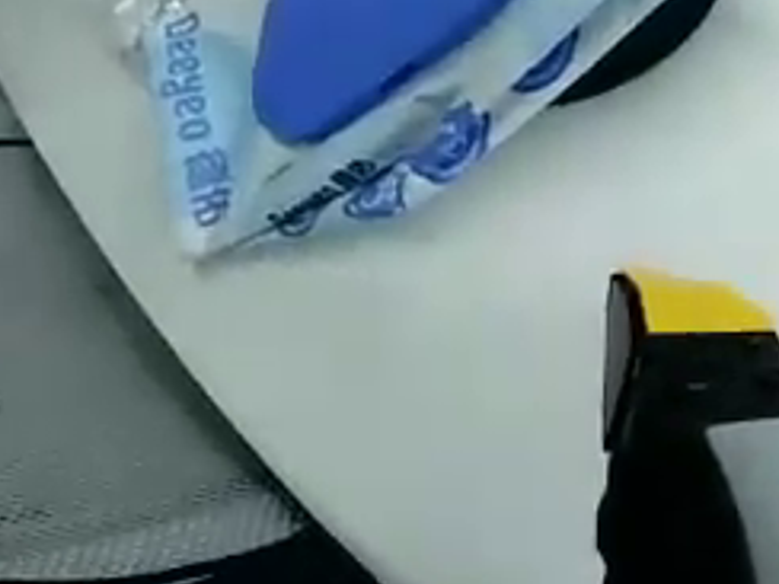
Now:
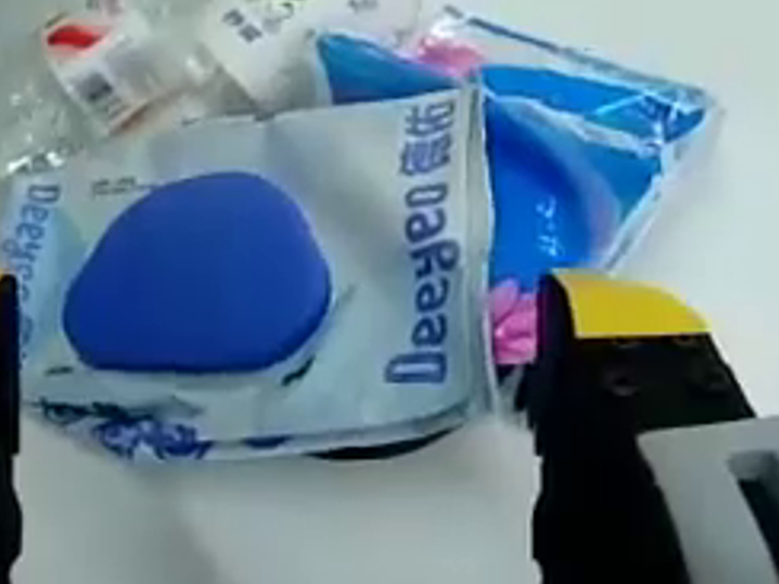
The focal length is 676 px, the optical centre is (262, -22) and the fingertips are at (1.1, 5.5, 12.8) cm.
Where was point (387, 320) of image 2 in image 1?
out of view
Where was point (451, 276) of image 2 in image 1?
out of view
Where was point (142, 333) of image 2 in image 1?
[354, 67]
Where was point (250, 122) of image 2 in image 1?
out of view
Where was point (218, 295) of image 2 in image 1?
out of view
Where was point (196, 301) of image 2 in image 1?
out of view
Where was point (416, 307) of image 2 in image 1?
out of view
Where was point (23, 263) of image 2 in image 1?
[190, 96]
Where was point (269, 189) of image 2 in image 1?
out of view
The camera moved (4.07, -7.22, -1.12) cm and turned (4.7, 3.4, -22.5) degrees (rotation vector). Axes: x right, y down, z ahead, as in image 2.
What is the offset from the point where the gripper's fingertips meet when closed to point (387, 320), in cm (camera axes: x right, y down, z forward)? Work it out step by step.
Same point in image 1: out of view, so can't triangulate
Depth ≈ 15.6 cm
Right of the camera ≈ 3.2 cm
Down from the camera ≈ 8.8 cm
From the fingertips = (right, down, depth) − fingertips = (3.2, 8.8, 15.6) − (1.1, 5.5, 12.8) = (2.1, 3.3, 2.8) cm
If I closed now, would that point be between the fingertips? no
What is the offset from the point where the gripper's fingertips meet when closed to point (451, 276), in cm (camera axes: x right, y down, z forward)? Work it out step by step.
Same point in image 1: out of view, so can't triangulate
Depth ≈ 14.8 cm
Right of the camera ≈ 4.6 cm
Down from the camera ≈ 7.2 cm
From the fingertips = (right, down, depth) − fingertips = (4.6, 7.2, 14.8) − (1.1, 5.5, 12.8) = (3.5, 1.7, 2.0) cm
If I closed now, would that point be between the fingertips? no
